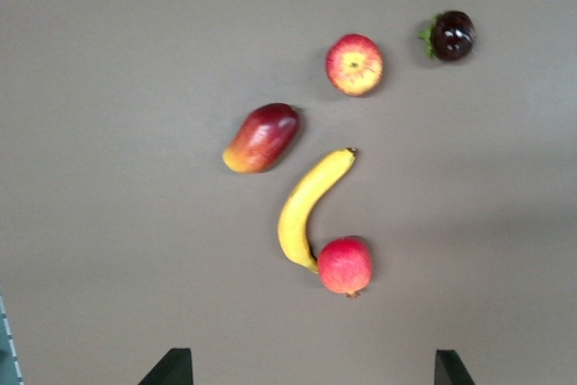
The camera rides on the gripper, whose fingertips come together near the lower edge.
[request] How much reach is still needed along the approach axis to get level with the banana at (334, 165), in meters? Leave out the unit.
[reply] 0.414
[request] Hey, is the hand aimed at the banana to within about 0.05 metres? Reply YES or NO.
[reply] NO
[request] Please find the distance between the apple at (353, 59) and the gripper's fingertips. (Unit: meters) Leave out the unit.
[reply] 0.434
